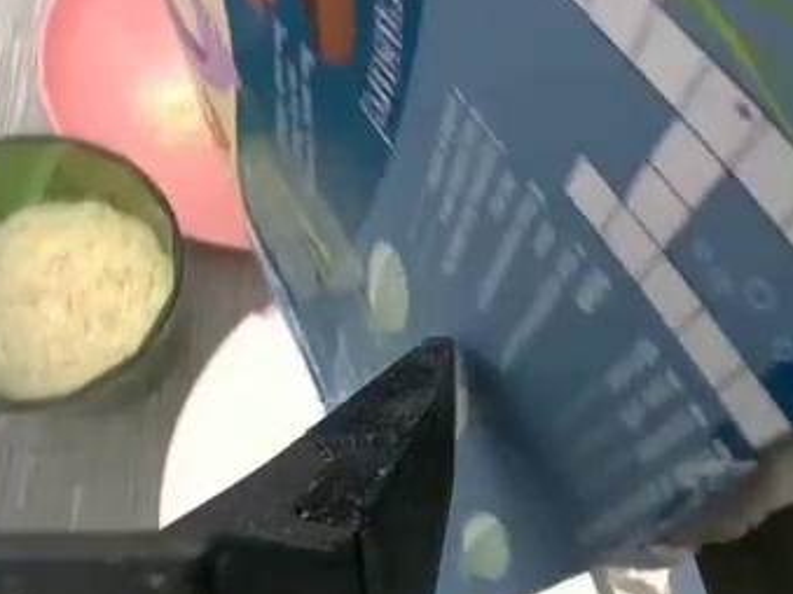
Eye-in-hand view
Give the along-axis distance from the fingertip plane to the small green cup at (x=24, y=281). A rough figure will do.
approximately 0.14m

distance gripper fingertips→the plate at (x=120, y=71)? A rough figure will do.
approximately 0.33m

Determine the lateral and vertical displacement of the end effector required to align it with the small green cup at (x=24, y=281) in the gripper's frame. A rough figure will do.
left by 0.18m and down by 0.05m

